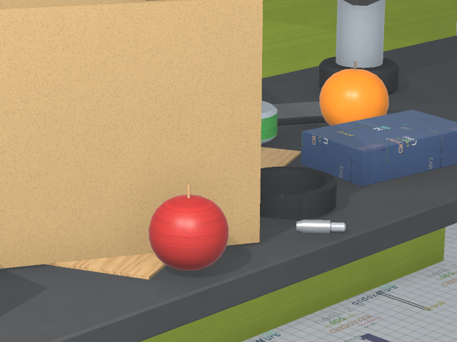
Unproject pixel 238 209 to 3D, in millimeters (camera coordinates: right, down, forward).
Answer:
(8, 34, 1210)

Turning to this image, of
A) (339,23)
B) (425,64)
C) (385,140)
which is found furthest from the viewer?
(425,64)

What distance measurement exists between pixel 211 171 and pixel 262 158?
0.966 ft

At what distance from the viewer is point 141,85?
1151mm

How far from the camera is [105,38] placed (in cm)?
113.0

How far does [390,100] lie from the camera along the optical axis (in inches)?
68.78

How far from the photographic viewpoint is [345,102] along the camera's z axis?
155.2cm

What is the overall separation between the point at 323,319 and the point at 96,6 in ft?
5.175

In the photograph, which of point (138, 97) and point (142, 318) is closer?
point (142, 318)

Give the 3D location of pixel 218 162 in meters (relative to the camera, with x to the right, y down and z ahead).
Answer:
(-0.008, -0.007, 1.192)

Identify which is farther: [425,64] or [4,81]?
[425,64]

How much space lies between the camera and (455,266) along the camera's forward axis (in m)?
2.890

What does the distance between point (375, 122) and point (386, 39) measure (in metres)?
1.160

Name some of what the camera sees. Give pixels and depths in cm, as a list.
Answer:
- box (381, 147): 139.9 cm

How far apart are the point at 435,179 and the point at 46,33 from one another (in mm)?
490

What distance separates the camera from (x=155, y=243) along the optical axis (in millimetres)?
1137

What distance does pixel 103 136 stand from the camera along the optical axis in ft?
3.782

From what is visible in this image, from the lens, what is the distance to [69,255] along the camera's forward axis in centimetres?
117.3
